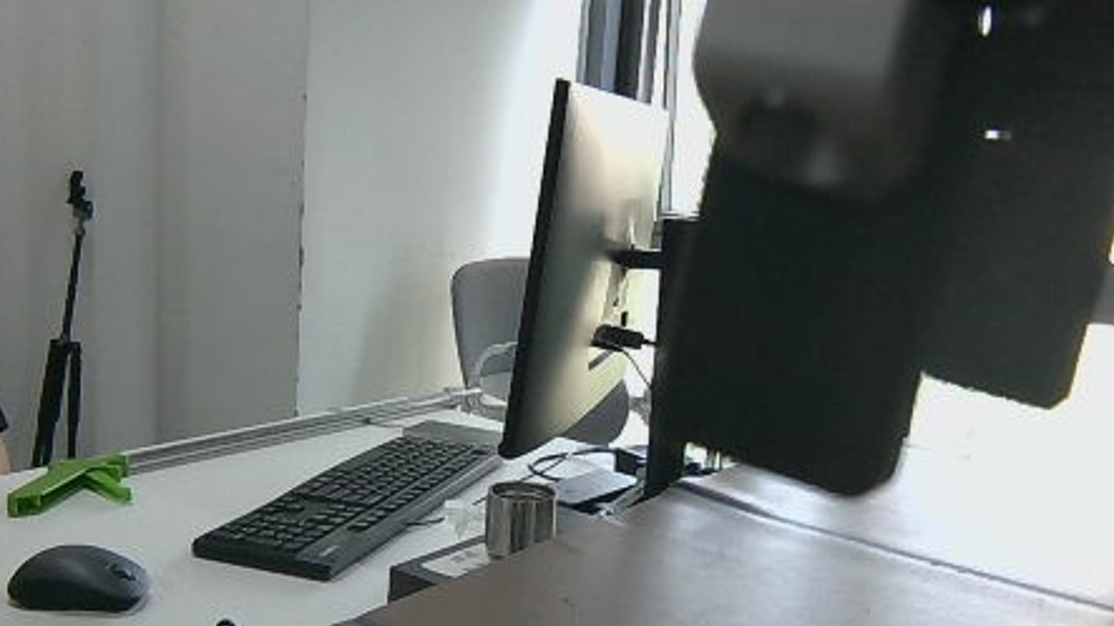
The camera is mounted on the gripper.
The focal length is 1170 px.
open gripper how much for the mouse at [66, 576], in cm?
I'd estimate 5 cm.
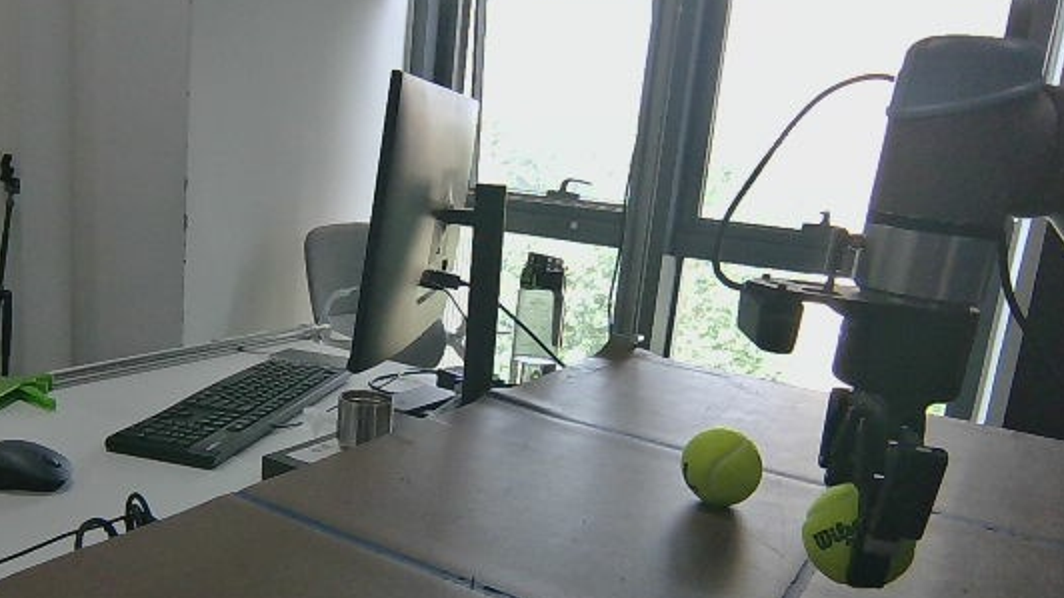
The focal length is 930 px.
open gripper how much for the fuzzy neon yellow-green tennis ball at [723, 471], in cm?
I'd estimate 6 cm.
